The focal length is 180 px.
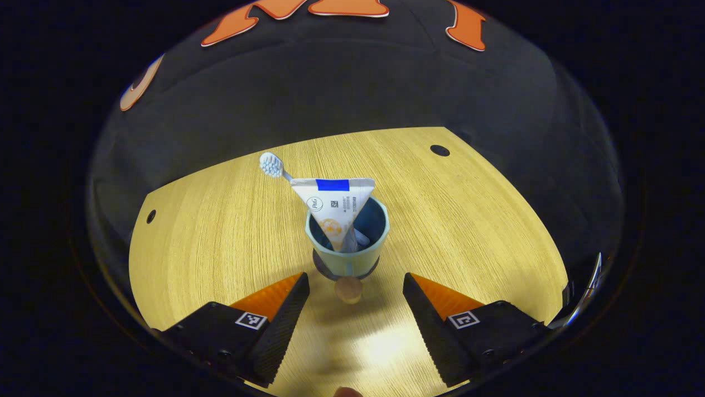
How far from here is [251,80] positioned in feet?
0.834

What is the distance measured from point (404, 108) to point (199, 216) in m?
0.632

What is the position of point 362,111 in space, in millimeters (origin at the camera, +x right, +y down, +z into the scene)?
(28, -261, 419)

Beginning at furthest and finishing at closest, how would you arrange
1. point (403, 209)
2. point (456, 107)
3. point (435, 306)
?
point (456, 107), point (403, 209), point (435, 306)

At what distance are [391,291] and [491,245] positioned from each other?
21.2 cm

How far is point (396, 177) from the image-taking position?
369mm

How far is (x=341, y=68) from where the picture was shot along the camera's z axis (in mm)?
296

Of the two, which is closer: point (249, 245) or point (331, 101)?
point (249, 245)

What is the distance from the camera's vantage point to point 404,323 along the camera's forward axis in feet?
0.587

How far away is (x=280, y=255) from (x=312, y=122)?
0.362 metres

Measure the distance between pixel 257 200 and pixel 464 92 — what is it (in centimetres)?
68.7

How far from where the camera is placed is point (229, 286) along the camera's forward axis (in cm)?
21.4

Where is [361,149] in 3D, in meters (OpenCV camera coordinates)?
(0.022, -0.139, 0.435)

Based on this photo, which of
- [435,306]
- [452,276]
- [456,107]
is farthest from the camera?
[456,107]

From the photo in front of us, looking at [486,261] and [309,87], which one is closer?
[486,261]

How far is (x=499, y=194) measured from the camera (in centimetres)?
32.9

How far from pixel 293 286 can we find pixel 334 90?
43.0cm

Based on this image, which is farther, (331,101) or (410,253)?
(331,101)

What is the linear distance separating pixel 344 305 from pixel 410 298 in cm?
12.5

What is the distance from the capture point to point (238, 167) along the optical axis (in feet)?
1.359

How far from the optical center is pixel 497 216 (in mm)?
288

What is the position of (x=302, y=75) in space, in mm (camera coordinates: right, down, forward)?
(-108, -303, 288)

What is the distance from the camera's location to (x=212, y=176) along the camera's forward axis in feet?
1.312
